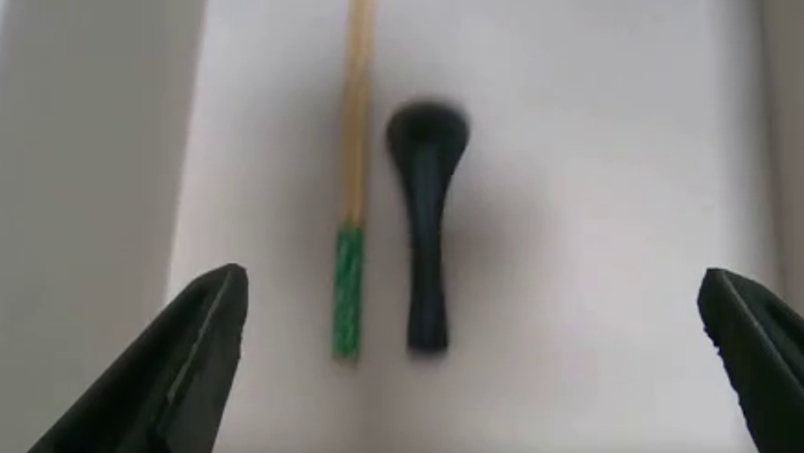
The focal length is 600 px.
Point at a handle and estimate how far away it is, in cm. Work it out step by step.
Position in the image: (425, 127)
Edge pixels: (427, 104), (427, 352)
Size in the image = 352 - 104 = 248 px
True size ≈ 13.5 cm
Depth = focal length * true size / size in the image = 600 * 13.5 / 248 = 32.7 cm
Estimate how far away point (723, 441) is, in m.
0.309
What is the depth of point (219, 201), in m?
0.330
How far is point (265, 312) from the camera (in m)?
0.320
